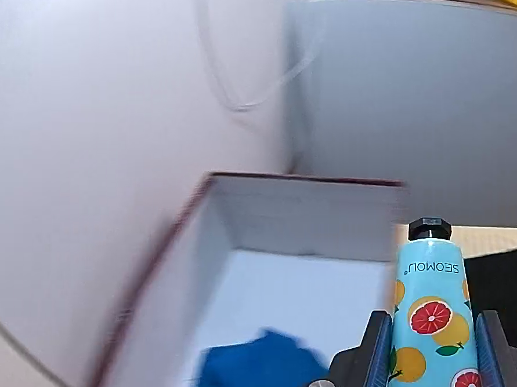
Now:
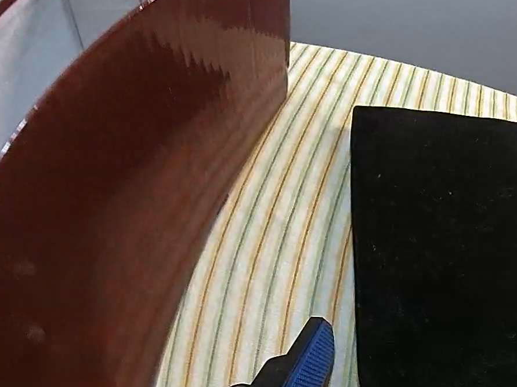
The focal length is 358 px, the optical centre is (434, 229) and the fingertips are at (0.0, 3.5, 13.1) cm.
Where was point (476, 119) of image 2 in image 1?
[499, 254]
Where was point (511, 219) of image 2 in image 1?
out of view
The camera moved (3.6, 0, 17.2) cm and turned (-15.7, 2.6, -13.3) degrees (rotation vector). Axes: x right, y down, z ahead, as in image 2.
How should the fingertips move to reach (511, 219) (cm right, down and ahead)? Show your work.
Match in image 1: out of view, so can't triangulate
Estimated depth ≈ 15.2 cm
Right of the camera = (x - centre x) · depth / focal length = (511 - 434) · 15.2 / 358 = 3.3 cm
Down from the camera = (y - centre y) · depth / focal length = (219 - 229) · 15.2 / 358 = -0.4 cm
Offset = (right, down, depth) - fingertips = (3.3, -0.4, 15.2) - (0.0, 3.5, 13.1) = (3.3, -3.9, 2.1) cm
Between the fingers? no
